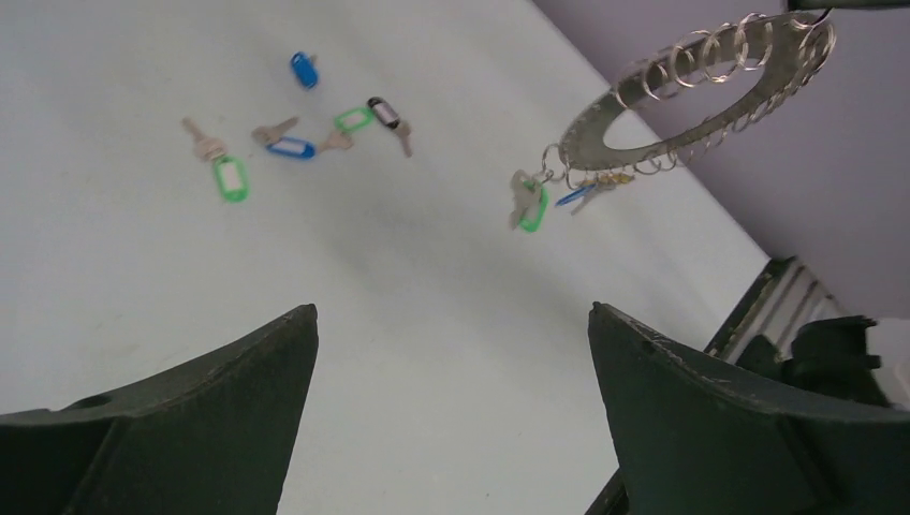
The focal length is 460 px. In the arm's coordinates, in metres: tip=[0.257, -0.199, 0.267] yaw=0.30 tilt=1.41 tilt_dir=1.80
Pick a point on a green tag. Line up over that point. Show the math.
Green tag: at (229, 168)
Spot straight below the gripper: (337, 440)
Offset right in the image ≈ -0.130 m
Offset up in the image ≈ 0.233 m
Image right, in the arm's axes = (cos(yaw), sin(yaw)) = (cos(0.30), sin(0.30)) = (0.955, 0.296)
Image up, in the arm's axes = (-sin(yaw), cos(yaw)) = (-0.296, 0.955)
Move = offset right × image right + offset up × image up = -0.130 × (0.955, 0.296) + 0.233 × (-0.296, 0.955) = (-0.193, 0.184) m
Goal = tip + move = (0.257, -0.199) + (-0.193, 0.184) = (0.064, -0.015) m
Distance to move = √((-0.193)² + 0.184²) = 0.267 m
Lined up to begin with (within 0.02 m)? 0.267 ≥ 0.02, so no
